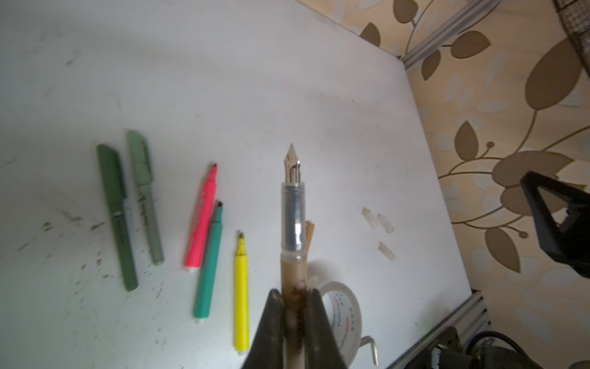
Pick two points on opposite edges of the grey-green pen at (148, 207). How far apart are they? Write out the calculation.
Actual span ≈ 13.6 cm
Edges: (136, 131), (157, 264)
Apparent span = √((157 - 136)² + (264 - 131)²) = 135 px
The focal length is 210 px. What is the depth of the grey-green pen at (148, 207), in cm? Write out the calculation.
Distance = focal length · actual span / apparent span = 210 · 13.6 / 135 = 21.2 cm
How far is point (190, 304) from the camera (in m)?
0.220
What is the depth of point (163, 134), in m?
0.249
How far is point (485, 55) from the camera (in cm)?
58.2
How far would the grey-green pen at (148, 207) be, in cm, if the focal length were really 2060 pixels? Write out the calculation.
Distance = focal length · actual span / apparent span = 2060 · 13.6 / 135 = 207.5 cm
